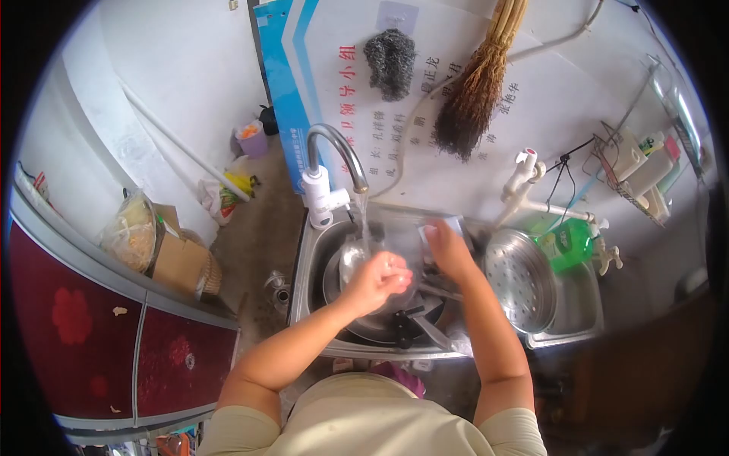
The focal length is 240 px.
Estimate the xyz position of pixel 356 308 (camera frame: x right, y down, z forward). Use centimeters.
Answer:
(-1.6, 9.5, 32.0)

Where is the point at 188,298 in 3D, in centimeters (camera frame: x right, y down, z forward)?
(-82.4, 26.3, 82.0)

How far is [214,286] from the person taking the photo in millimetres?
1199

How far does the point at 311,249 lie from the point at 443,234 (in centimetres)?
31.5

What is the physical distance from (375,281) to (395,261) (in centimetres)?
5.8

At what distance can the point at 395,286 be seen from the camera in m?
0.358

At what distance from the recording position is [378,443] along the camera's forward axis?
17.7 cm

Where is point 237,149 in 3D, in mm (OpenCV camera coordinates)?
(-1149, -806, 1718)

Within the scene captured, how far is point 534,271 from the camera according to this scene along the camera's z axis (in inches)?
21.83

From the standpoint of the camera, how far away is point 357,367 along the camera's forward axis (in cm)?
114.7

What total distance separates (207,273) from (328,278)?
0.935 metres

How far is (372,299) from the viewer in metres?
0.328

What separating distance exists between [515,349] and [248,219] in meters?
1.691

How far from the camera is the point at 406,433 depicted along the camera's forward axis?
0.625 ft

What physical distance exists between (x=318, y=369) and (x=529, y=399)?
45.21 inches

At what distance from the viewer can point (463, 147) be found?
0.349 metres

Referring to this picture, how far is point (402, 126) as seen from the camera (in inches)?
15.98

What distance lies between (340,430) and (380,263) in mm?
237
